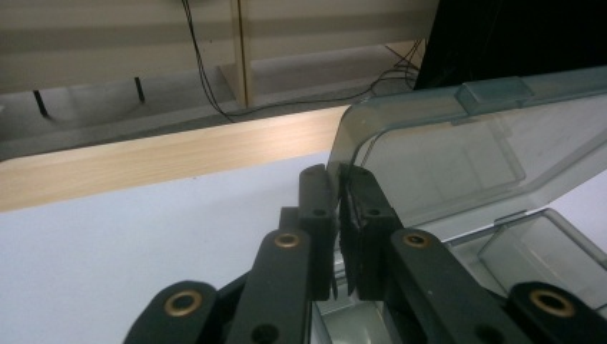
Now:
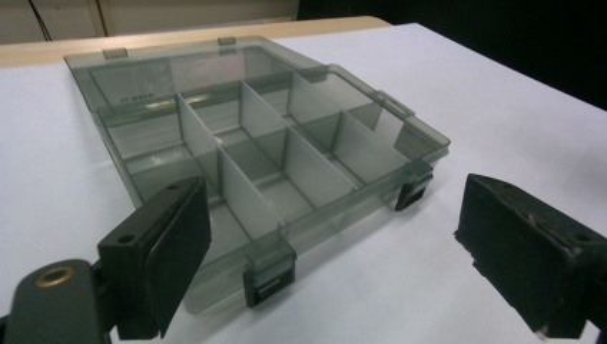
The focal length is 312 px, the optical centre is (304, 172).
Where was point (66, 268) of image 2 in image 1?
on the gripper
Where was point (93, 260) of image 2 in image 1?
out of view
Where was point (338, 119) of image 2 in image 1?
hidden
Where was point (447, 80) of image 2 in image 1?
out of view
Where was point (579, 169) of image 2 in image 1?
out of view
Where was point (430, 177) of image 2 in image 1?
out of view
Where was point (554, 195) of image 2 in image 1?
out of view
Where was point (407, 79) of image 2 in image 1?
out of view
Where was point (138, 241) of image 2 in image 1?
on the gripper
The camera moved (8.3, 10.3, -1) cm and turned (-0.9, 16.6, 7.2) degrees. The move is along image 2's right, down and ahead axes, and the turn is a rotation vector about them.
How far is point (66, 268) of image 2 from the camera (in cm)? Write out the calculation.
Match in image 1: it moves with the camera, so can't triangulate
Depth by eye ≈ 5.7 cm
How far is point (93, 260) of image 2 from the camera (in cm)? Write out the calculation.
Match in image 1: out of view, so can't triangulate
Depth by eye ≈ 16.0 cm
